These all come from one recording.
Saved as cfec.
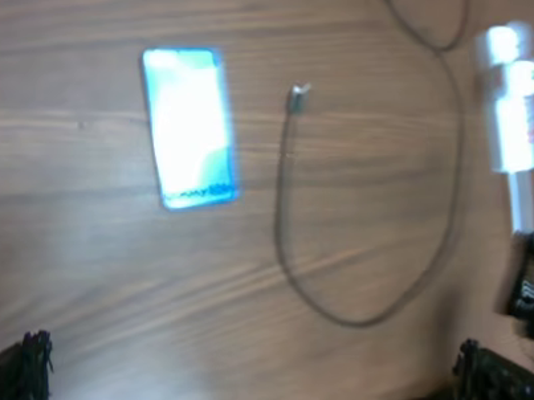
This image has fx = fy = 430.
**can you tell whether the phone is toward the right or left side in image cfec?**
Left.

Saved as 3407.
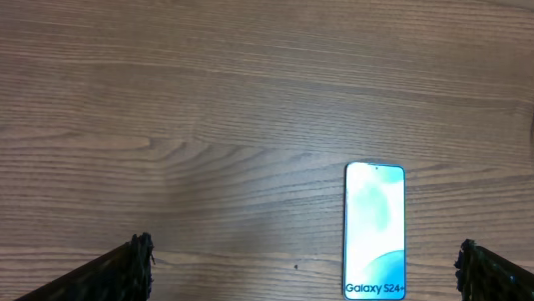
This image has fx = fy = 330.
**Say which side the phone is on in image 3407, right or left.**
Right.

